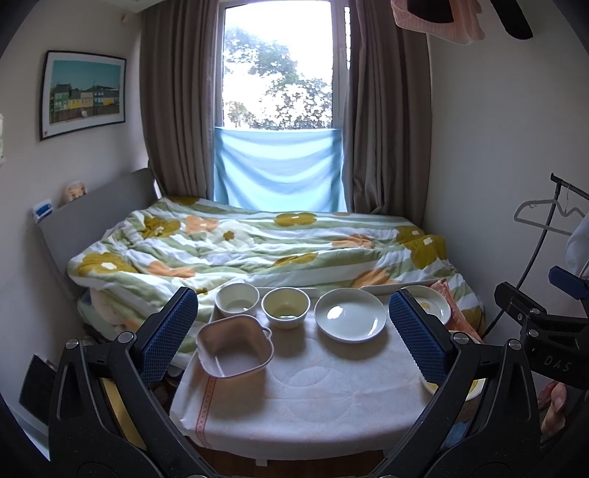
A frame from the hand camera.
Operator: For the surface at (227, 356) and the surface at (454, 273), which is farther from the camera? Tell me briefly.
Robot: Probably the surface at (454, 273).
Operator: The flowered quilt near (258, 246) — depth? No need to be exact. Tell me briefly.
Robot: Roughly 117 cm from the viewpoint.
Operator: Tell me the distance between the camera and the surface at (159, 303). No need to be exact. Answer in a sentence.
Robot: The depth is 67 cm.
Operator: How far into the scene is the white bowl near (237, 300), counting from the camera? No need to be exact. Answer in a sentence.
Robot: The camera is 57 cm from the white bowl near (237, 300).
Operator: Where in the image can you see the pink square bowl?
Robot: (234, 348)
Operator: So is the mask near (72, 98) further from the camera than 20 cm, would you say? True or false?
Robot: I can't see the mask here.
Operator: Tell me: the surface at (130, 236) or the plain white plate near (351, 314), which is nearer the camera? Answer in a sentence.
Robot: It looks like the plain white plate near (351, 314) is nearer.
